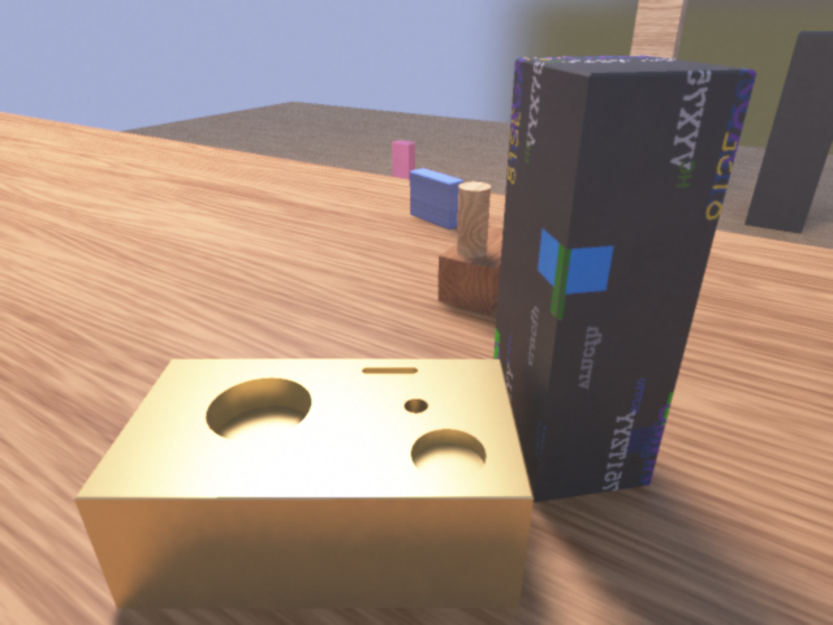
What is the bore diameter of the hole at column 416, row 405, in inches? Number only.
0.3
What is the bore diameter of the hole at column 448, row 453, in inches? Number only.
0.9
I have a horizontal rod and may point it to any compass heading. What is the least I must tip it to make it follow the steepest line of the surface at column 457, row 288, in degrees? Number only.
90
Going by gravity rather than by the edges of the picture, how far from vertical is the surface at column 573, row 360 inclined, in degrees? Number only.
0
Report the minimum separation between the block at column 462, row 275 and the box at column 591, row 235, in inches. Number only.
3.6
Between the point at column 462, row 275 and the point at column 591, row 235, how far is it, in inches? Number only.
7.1
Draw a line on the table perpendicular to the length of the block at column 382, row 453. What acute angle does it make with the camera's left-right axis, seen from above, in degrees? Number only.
90
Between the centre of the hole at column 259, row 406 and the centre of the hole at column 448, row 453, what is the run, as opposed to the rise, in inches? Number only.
2.6
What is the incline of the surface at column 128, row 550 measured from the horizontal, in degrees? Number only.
90
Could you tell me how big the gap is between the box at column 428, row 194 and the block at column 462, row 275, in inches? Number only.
3.1
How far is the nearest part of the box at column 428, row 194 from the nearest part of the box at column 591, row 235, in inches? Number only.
9.5
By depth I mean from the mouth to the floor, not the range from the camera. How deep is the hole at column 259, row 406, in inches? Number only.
0.5
